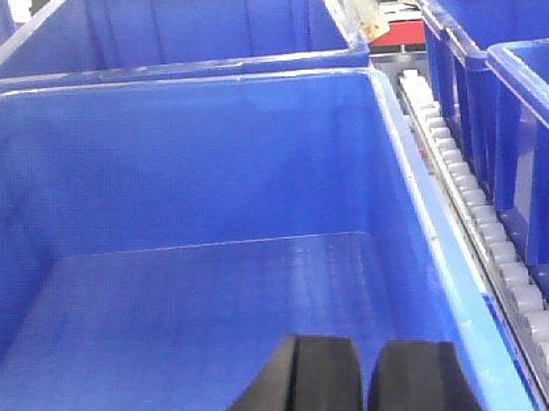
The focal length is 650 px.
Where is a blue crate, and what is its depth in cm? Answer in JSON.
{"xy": [252, 21], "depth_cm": 101.6}
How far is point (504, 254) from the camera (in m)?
0.63
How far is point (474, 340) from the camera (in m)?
0.26
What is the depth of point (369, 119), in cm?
55.7
